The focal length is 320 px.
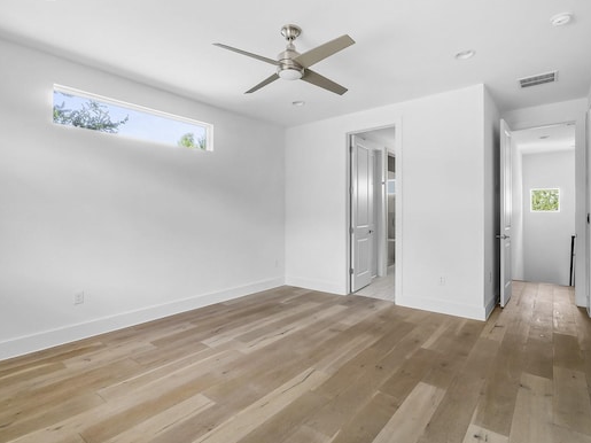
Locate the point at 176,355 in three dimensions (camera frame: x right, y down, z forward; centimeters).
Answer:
(-106, 118, 287)

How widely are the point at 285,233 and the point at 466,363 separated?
3473mm

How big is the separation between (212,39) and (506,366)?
3629 mm

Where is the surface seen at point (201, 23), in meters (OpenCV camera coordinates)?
(-0.73, -1.54, 2.49)

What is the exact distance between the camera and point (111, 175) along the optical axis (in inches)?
136

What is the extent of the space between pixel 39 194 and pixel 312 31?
9.29 feet

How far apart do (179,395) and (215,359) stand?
0.54 meters

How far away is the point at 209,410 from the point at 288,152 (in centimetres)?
423

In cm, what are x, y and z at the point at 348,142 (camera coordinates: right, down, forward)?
(81, -120, 486)

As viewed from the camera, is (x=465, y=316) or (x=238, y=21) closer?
(x=238, y=21)

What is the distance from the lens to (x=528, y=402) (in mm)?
2064

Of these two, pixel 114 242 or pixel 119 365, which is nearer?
pixel 119 365

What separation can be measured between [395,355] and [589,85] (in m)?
3.78

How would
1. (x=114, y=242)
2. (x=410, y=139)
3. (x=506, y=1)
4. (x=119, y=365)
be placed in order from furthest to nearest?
(x=410, y=139)
(x=114, y=242)
(x=119, y=365)
(x=506, y=1)

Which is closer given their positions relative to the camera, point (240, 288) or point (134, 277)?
point (134, 277)

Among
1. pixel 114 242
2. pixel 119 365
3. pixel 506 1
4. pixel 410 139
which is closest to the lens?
pixel 506 1

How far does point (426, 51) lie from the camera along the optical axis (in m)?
2.87

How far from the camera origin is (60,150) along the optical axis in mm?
3105

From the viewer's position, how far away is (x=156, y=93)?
12.6 feet

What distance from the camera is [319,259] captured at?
5.15 metres

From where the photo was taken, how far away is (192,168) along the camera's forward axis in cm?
418

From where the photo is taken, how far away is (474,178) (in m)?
3.66

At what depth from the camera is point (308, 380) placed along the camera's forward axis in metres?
2.40
